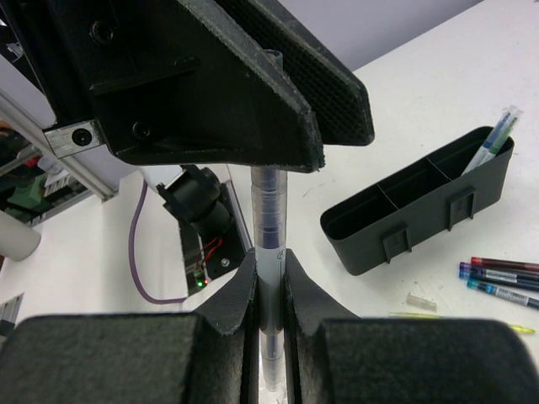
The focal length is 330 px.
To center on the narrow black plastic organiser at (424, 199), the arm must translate right.
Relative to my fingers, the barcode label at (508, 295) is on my right.
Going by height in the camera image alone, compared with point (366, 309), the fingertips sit higher.
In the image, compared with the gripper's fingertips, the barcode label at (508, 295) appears lower.
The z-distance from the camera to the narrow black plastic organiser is 37.5 cm.
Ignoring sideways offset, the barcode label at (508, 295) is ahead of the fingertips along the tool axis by 7.7 cm.
